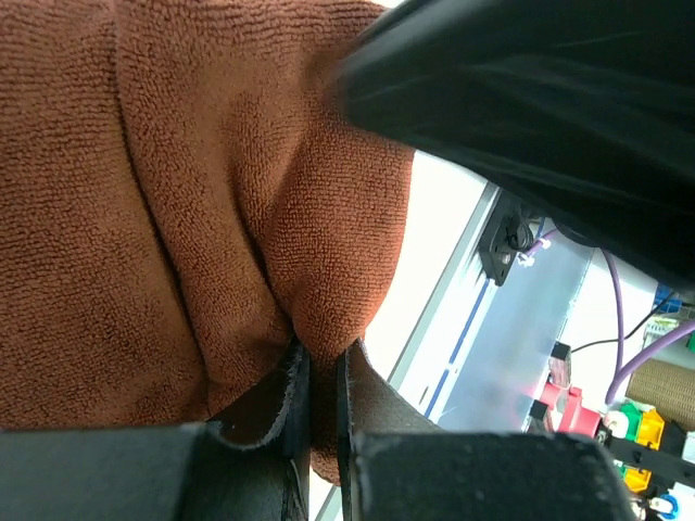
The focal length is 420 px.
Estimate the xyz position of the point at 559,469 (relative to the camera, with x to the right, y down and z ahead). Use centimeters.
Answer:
(1.5, 1.6, 3.2)

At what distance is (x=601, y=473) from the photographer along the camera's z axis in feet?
0.103

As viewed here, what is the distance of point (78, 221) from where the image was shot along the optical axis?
88 mm

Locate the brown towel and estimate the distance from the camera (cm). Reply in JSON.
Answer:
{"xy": [163, 217], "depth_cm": 10.0}

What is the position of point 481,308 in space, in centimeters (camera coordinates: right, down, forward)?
(11.2, 3.9, 37.2)

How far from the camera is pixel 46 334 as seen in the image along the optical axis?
0.297 feet

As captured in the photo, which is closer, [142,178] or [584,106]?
[584,106]

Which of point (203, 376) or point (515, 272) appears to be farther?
point (515, 272)

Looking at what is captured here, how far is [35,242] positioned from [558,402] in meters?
0.936

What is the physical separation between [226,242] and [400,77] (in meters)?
0.059

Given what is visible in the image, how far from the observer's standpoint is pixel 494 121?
75 millimetres

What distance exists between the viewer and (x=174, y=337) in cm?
11.3

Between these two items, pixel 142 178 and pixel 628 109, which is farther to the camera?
pixel 142 178

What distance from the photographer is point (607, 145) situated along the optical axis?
2.70 inches

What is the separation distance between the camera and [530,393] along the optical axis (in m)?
0.709

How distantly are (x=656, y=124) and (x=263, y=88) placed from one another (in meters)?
0.077

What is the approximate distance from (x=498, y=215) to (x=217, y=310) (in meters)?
0.278

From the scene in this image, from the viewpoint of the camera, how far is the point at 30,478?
31 millimetres
